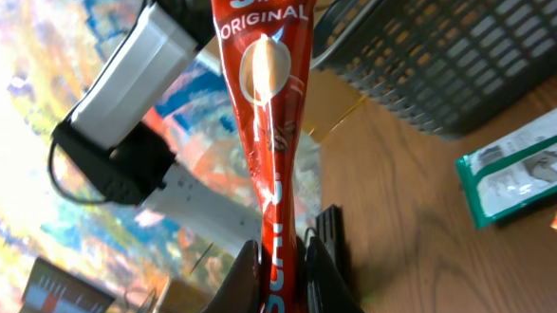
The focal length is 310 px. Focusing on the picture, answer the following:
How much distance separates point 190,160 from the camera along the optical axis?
1.149 metres

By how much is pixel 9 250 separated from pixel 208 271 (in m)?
1.005

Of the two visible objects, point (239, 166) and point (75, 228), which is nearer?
point (239, 166)

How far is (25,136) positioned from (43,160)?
0.112 meters

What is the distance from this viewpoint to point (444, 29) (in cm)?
39.6

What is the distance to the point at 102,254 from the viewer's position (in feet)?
4.916

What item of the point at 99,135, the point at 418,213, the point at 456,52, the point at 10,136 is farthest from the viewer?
the point at 10,136

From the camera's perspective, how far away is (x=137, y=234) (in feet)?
4.607

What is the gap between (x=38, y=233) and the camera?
1451 millimetres

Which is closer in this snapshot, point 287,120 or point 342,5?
point 287,120

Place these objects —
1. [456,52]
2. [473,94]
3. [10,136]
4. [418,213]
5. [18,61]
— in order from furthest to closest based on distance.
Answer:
[10,136] → [18,61] → [418,213] → [473,94] → [456,52]

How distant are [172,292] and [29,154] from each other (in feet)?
2.863

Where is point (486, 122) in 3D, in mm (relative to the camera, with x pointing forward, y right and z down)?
(486, 333, -54)

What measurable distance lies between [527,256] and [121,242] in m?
1.522

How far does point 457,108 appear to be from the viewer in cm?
47.0

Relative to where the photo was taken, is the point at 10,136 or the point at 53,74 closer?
the point at 53,74

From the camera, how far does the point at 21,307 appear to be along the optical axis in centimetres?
152.3

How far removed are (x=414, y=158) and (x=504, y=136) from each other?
15.8 cm

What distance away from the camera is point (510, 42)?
0.404 meters

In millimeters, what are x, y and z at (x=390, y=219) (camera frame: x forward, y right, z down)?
(542, 198, 111)

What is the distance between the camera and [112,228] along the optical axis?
4.569 feet

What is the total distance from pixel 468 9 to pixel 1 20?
1.218 m

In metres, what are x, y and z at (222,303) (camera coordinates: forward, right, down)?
(0.060, -0.011, 0.029)
